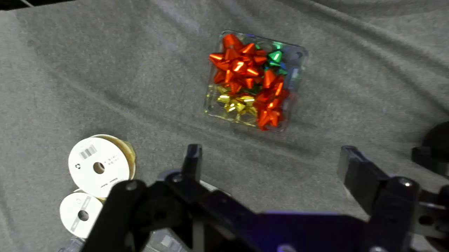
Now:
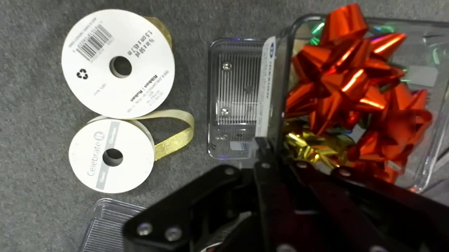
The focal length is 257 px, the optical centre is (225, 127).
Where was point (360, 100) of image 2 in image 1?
moved
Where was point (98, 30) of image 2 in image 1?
[91, 146]
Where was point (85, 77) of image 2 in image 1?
[79, 168]
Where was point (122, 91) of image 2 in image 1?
[96, 181]
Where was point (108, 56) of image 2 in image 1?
[93, 161]
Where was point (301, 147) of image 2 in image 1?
moved
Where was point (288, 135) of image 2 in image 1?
moved
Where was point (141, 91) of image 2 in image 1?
[107, 184]
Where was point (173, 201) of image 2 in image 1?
on the gripper
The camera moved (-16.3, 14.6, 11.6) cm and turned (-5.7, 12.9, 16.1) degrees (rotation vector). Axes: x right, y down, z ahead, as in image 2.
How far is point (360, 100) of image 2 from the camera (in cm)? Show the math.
Same point in image 1: it moved, so can't triangulate
Depth by eye ≈ 13.9 cm
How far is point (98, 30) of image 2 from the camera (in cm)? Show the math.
Same point in image 1: (91, 146)
Lens distortion: small
Without the rotation = (91, 146) rotated by (5.7, -12.9, -16.1) degrees = (18, 172)
Disparity in y = 172 − 30 = 142 px
Pixels from centre = 172 − 127 = 45 px
Depth = (focal length × move down − pixels from centre × move ahead) ÷ disparity = (257 × 14.6 − 45 × 11.6) ÷ 142 = (3752.2 − 522) ÷ 142 = 3230.2 ÷ 142 = 22.7 cm
